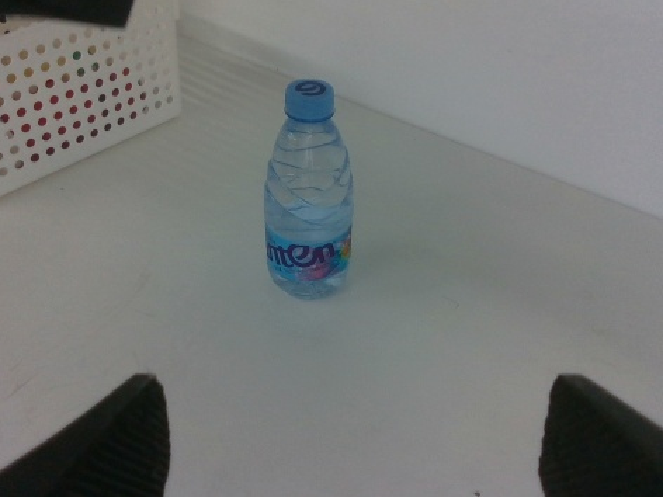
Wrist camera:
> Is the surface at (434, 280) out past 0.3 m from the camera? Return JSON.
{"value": true}
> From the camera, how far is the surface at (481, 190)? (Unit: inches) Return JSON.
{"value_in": 24.3}
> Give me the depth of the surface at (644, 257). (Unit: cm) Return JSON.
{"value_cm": 54.6}
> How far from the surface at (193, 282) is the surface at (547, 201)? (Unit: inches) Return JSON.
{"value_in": 13.3}
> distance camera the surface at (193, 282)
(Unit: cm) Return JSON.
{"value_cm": 51.1}
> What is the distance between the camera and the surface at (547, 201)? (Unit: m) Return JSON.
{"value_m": 0.606}
